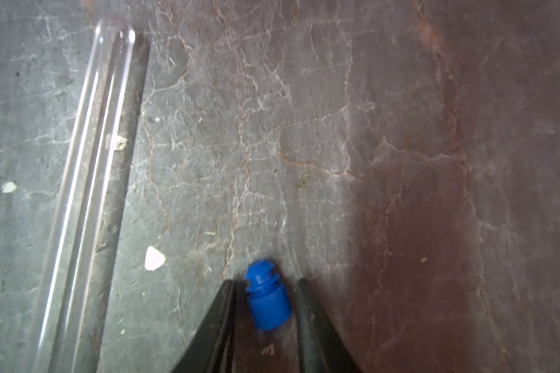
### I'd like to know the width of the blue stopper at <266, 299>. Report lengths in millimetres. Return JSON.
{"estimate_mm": 15}

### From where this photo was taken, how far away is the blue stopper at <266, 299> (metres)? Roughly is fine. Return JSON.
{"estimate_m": 0.09}

